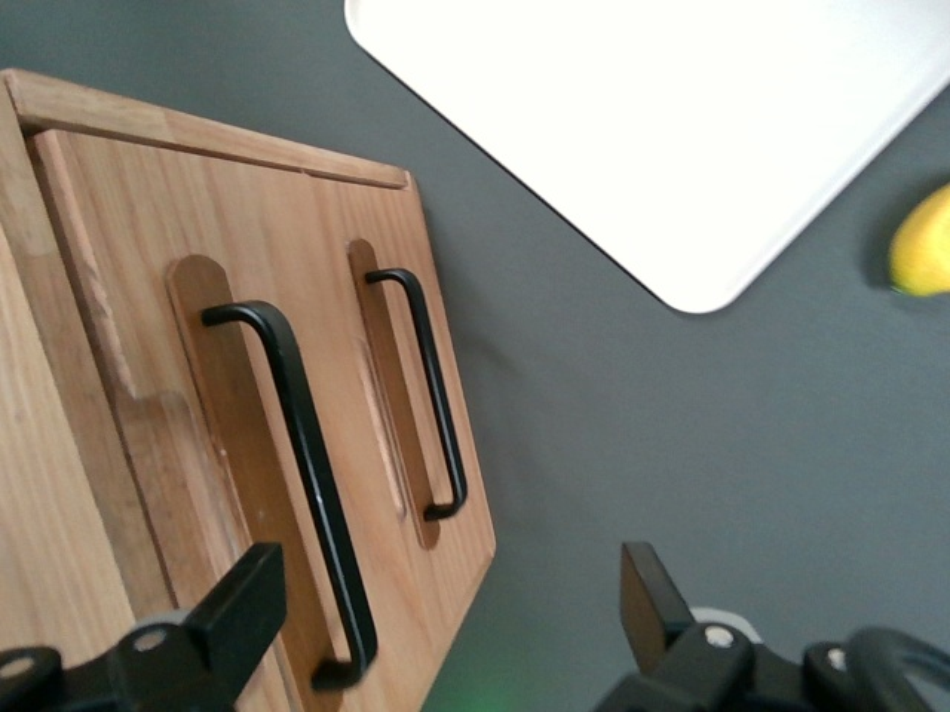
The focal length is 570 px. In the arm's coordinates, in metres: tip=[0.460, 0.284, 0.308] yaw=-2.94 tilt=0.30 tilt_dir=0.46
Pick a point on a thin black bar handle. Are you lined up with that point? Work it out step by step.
Thin black bar handle: at (334, 674)
Going straight down, the gripper lands at: (589, 341)
Offset right in the image ≈ -0.072 m
Offset up in the image ≈ -0.097 m
Image right, in the arm's axes = (cos(yaw), sin(yaw)) = (cos(-2.94), sin(-2.94)) = (-0.980, -0.200)
Image up, in the arm's axes = (-sin(yaw), cos(yaw)) = (0.200, -0.980)
Move = offset right × image right + offset up × image up = -0.072 × (-0.980, -0.200) + (-0.097) × (0.200, -0.980) = (0.051, 0.109) m
New position = tip + move = (0.460, 0.284) + (0.051, 0.109) = (0.511, 0.393) m
Distance to move = √(0.051² + 0.109²) = 0.120 m
Lined up (within 0.02 m)? 0.120 ≥ 0.02, so no
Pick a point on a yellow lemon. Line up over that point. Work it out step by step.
Yellow lemon: at (922, 238)
Going straight down, the gripper lands at: (589, 341)
Offset right in the image ≈ 0.208 m
Offset up in the image ≈ 0.079 m
Image right, in the arm's axes = (cos(yaw), sin(yaw)) = (cos(-2.94), sin(-2.94)) = (-0.980, -0.200)
Image up, in the arm's axes = (-sin(yaw), cos(yaw)) = (0.200, -0.980)
Move = offset right × image right + offset up × image up = 0.208 × (-0.980, -0.200) + 0.079 × (0.200, -0.980) = (-0.188, -0.119) m
New position = tip + move = (0.460, 0.284) + (-0.188, -0.119) = (0.272, 0.165) m
Distance to move = √((-0.188)² + (-0.119)²) = 0.222 m
Lined up before the move (within 0.02 m)? 0.222 ≥ 0.02, so no
